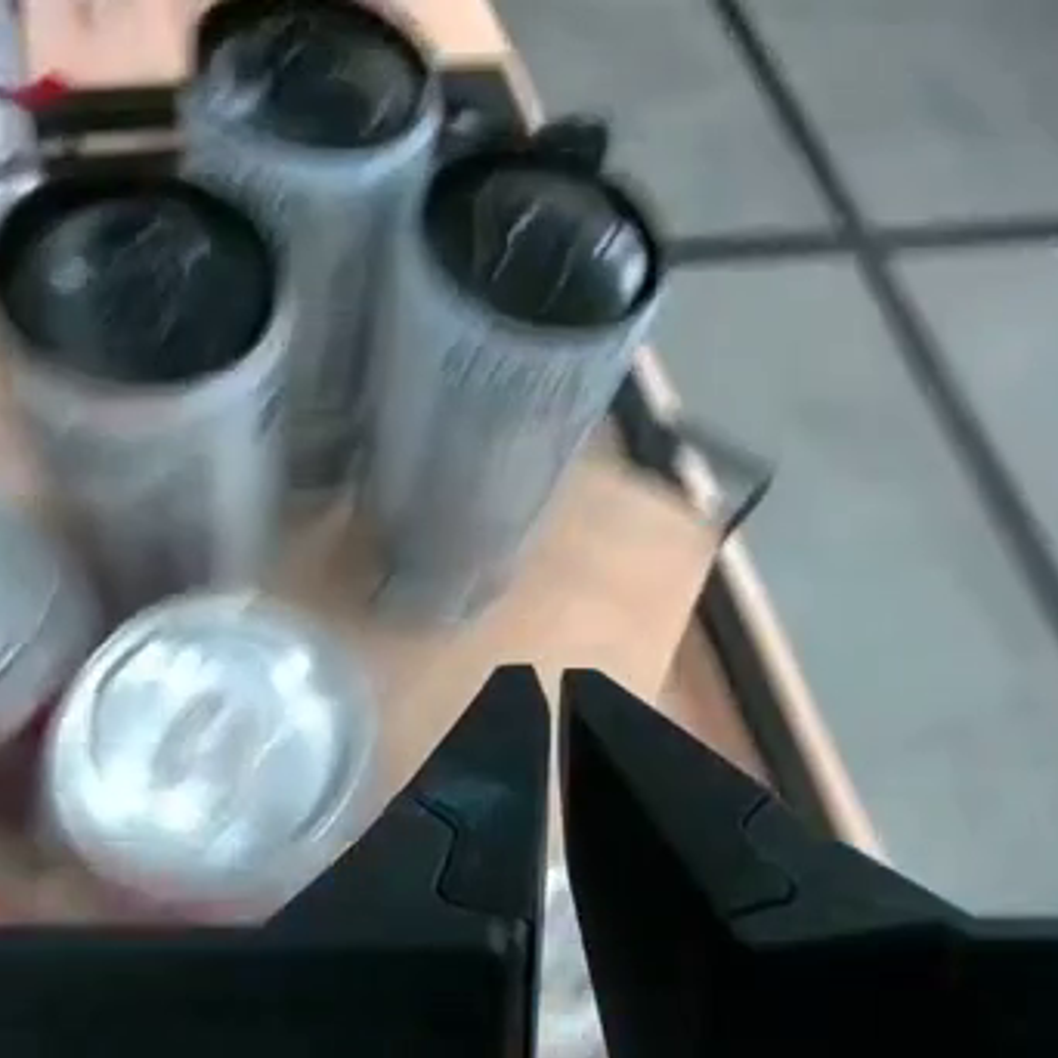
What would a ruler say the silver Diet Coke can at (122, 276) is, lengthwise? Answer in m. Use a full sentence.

The span of the silver Diet Coke can at (122, 276) along its longest direction is 0.101 meters.

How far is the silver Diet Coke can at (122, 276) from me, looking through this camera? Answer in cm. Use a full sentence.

Relative to the camera, the silver Diet Coke can at (122, 276) sits at a depth of 18.3 centimeters.

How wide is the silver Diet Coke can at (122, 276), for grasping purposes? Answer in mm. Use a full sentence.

The true width of the silver Diet Coke can at (122, 276) is 51 millimeters.

